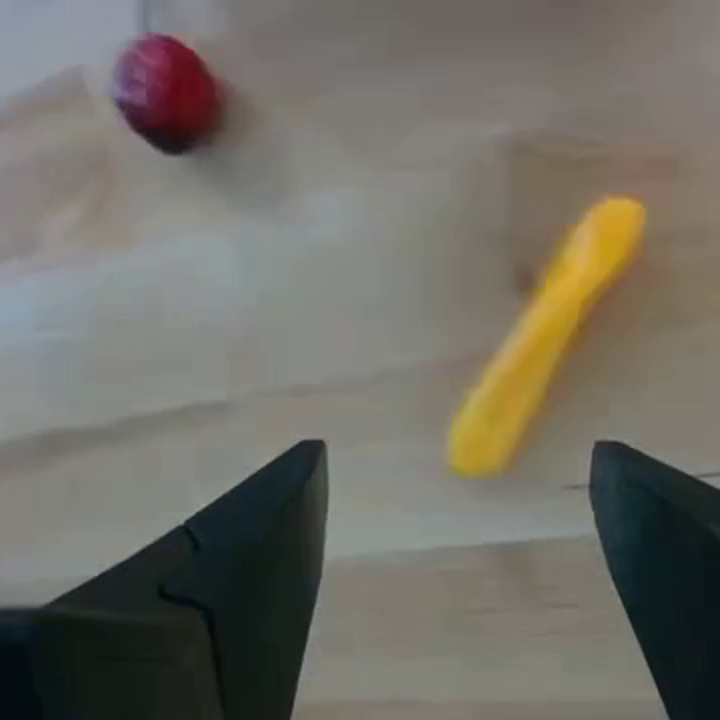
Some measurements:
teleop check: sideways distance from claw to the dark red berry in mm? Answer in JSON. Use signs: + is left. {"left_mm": 62}
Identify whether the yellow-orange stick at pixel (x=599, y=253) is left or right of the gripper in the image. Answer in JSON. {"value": "right"}
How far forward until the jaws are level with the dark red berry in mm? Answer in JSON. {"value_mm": 47}
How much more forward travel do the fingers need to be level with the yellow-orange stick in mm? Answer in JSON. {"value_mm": 25}
